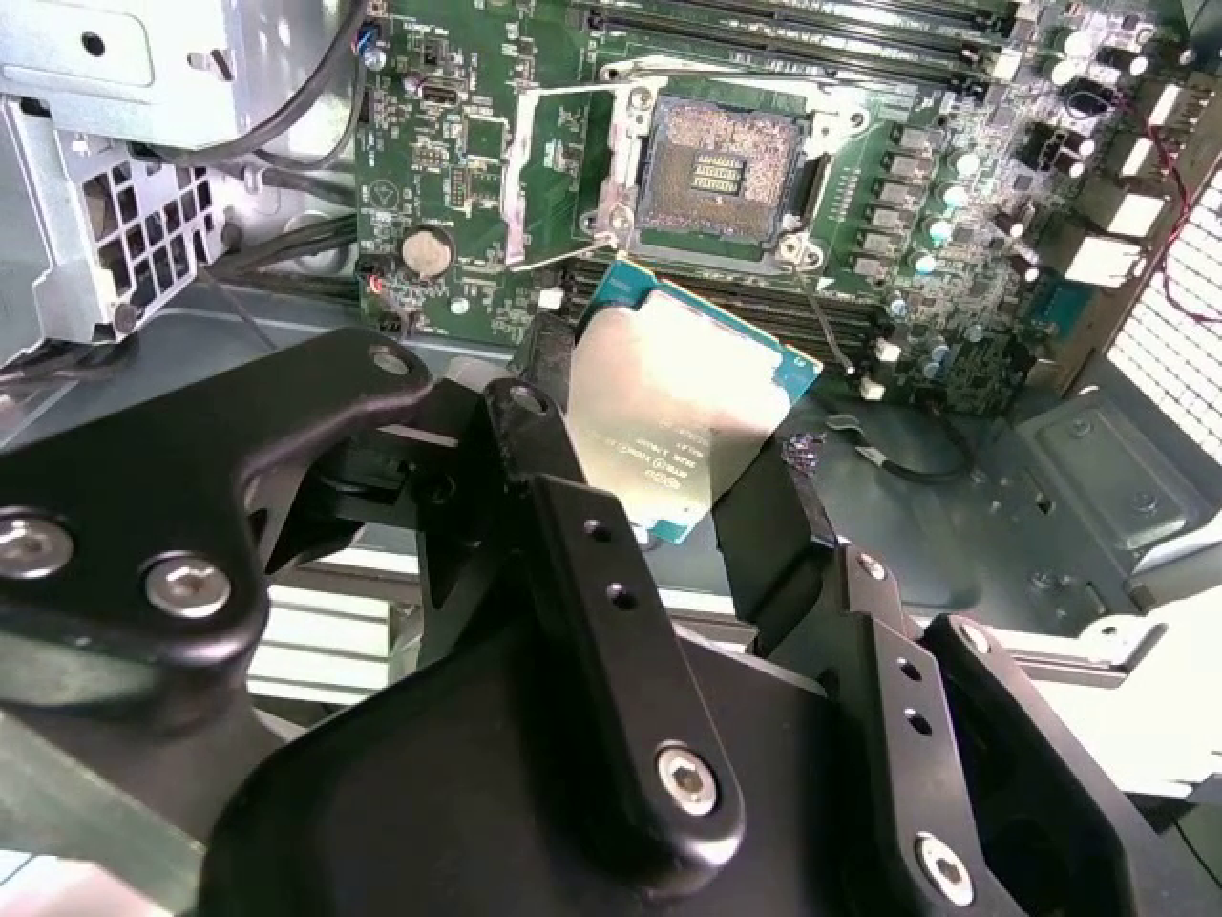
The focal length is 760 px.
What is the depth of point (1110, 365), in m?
0.30
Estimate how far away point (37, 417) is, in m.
0.26
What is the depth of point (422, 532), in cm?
11.3
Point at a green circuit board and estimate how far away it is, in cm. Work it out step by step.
Location: (898, 205)
Opposite edges: (359, 207), (1072, 207)
Apparent size = 1072 - 359 = 713 px
True size ≈ 28.8 cm
Depth = focal length × true size / apparent size = 760 × 28.8 / 713 = 30.7 cm
